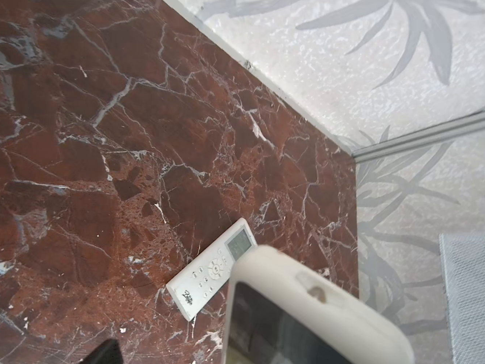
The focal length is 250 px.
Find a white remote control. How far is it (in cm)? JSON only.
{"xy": [194, 285], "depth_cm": 31.8}
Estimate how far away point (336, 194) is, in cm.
64.7
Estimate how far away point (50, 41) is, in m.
0.255
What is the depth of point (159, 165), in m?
0.322
